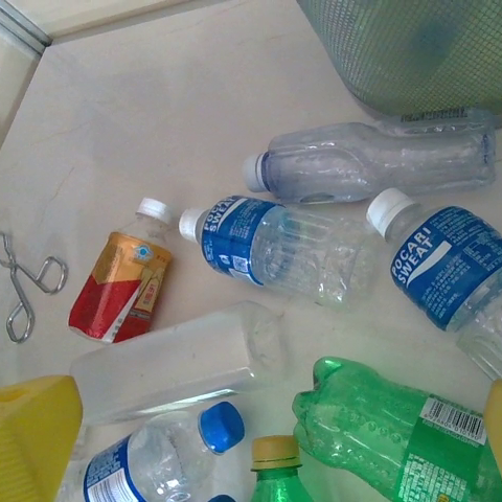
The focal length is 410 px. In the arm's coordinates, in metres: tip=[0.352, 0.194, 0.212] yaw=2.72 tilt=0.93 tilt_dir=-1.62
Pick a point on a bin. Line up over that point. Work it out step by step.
Bin: pixel (468, 51)
Spot straight below the gripper: (400, 408)
Offset right in the picture ≈ 0.062 m
Offset up in the picture ≈ 0.187 m
Picture right, in the arm's axes = (cos(yaw), sin(yaw)) = (cos(2.72), sin(2.72)) = (-0.912, 0.409)
Picture up, in the arm's axes = (-sin(yaw), cos(yaw)) = (-0.409, -0.912)
Move = offset right × picture right + offset up × picture up = 0.062 × (-0.912, 0.409) + 0.187 × (-0.409, -0.912) = (-0.133, -0.145) m
New position = tip + move = (0.352, 0.194) + (-0.133, -0.145) = (0.219, 0.049) m
Distance to move = √((-0.133)² + (-0.145)²) = 0.197 m
Lined up before moving (within 0.02 m)? 0.197 ≥ 0.02, so no
